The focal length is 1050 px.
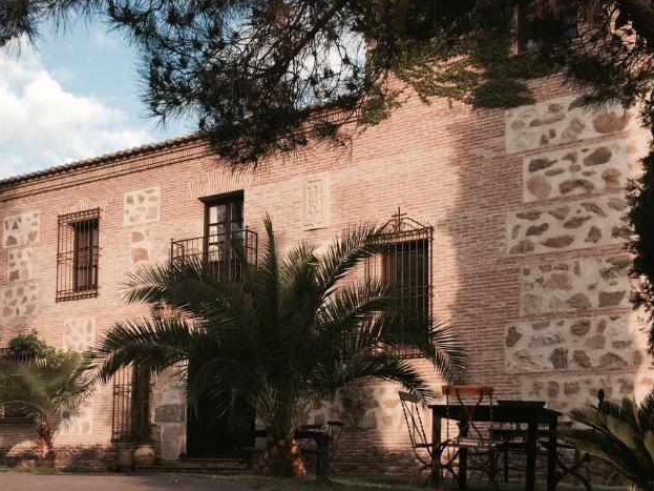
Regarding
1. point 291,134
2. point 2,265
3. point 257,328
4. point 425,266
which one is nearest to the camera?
point 291,134

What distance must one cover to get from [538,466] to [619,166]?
3.63 m

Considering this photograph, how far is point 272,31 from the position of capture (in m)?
7.03

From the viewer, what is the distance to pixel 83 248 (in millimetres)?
17964

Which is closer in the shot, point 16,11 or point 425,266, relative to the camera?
point 16,11

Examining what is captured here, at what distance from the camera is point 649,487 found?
7.73m

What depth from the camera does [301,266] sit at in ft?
40.0

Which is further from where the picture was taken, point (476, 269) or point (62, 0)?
point (476, 269)

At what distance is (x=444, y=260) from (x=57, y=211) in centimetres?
786

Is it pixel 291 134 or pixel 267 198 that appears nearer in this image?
pixel 291 134

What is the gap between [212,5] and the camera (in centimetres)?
700

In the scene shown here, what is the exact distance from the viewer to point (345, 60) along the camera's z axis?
24.6ft

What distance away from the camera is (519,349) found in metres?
12.9

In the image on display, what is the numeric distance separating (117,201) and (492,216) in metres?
6.99

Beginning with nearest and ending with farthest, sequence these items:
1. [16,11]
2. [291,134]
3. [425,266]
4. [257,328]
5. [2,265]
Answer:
[16,11] < [291,134] < [257,328] < [425,266] < [2,265]

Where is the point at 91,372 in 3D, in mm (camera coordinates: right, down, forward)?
(-3864, 2090, 17096)

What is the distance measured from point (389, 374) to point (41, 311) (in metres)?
8.43

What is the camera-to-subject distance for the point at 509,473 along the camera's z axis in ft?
41.5

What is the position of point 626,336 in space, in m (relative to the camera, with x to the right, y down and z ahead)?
(3.39, 1.04, 12.22)

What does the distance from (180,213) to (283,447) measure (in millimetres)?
6154

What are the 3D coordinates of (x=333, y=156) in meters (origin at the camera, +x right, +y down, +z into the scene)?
(0.09, -1.26, 14.95)

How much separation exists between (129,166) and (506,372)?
300 inches

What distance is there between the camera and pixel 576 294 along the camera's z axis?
12.6 meters
